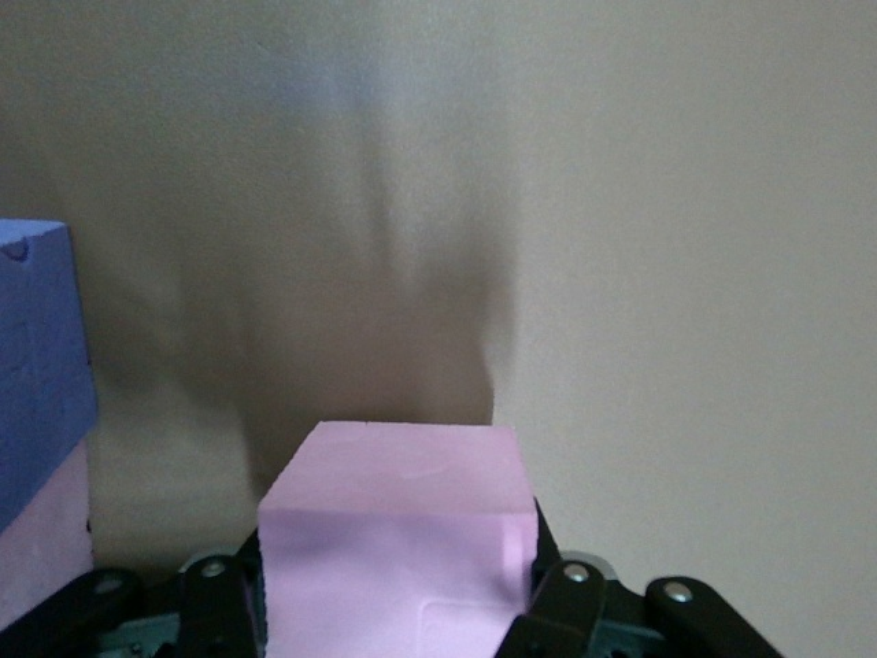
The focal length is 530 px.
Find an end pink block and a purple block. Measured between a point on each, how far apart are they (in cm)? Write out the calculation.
End pink block: pixel (400, 528), depth ≈ 11.6 cm
Purple block: pixel (47, 387), depth ≈ 13.0 cm
Offset in the image plane ≈ 9.3 cm
Depth offset = 13.0 − 11.6 = 1.4 cm
Distance = √(offset in the image plane² + depth offset²) = √(9.3² + 1.4²) = 9.4 cm
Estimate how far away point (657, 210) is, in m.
0.173
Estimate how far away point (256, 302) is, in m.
0.159
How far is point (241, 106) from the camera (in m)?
0.141
